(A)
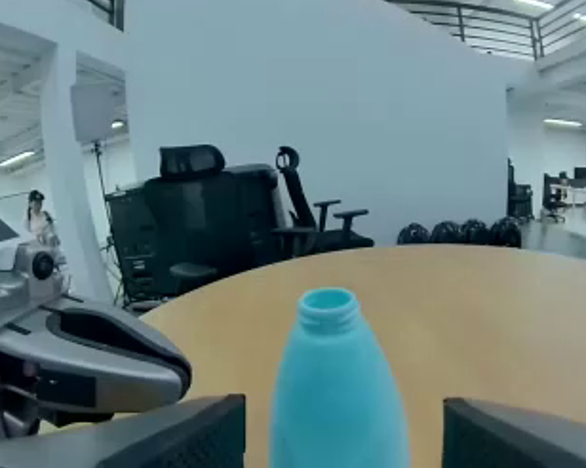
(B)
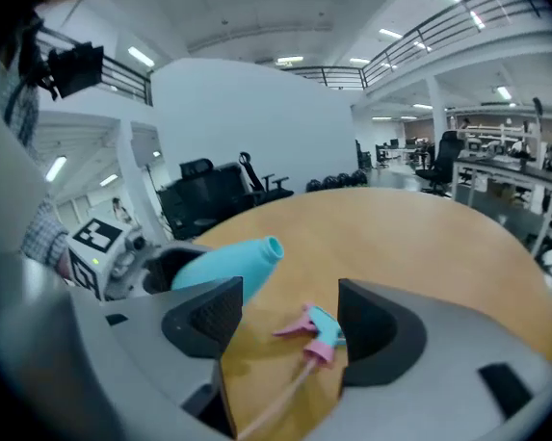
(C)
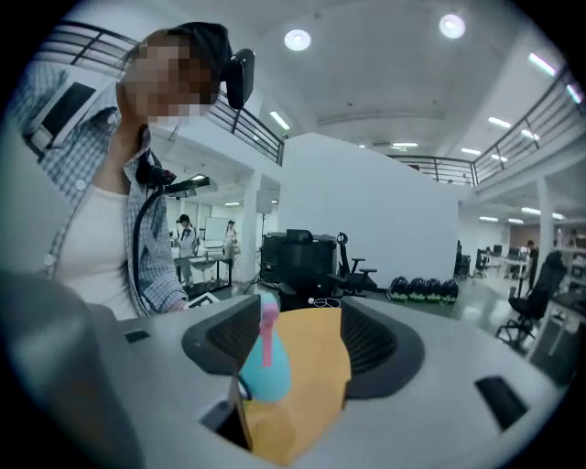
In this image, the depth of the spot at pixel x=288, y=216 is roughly 3.27 metres.
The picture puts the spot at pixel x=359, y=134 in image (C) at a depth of 5.19 metres.
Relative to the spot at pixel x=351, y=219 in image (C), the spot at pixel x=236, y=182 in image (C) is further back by 1.32 metres.
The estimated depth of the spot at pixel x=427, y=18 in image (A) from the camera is 3.70 metres.
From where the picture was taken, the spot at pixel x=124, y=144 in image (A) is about 4.78 metres away.
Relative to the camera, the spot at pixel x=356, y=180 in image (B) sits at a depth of 2.63 metres.
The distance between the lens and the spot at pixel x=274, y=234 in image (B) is 0.44 metres.
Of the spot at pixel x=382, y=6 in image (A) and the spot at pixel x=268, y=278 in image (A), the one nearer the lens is the spot at pixel x=268, y=278 in image (A).
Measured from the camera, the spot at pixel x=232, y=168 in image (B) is 2.01 metres away.
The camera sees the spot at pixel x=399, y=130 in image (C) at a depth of 4.20 metres.
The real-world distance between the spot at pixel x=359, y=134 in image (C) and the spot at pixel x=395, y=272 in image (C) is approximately 6.07 metres.
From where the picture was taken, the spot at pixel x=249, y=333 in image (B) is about 0.18 metres away.
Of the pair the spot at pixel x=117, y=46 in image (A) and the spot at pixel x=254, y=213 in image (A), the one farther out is the spot at pixel x=117, y=46 in image (A).
